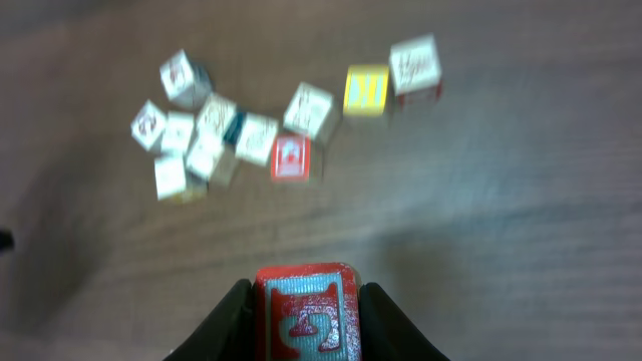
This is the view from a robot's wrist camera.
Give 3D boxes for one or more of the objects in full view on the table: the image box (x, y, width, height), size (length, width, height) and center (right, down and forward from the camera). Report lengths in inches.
1. red cube block: [271, 135, 51, 49], [1.3, 1.3, 1.2], [-0.6, -0.5, 9.8] in
2. white cube block: [284, 82, 57, 62], [1.4, 1.4, 1.2], [-0.1, -1.9, 9.9] in
3. white cube block: [236, 113, 43, 53], [2.1, 1.4, 1.2], [-1.8, -1.4, 10.4] in
4. white cube block: [187, 132, 51, 54], [1.4, 1.2, 1.2], [-3.5, -0.7, 10.8] in
5. white cube block: [197, 94, 40, 45], [2.1, 1.3, 1.2], [-3.5, -2.2, 11.1] in
6. white cube block: [162, 112, 33, 43], [2.7, 1.4, 1.2], [-4.9, -1.9, 11.5] in

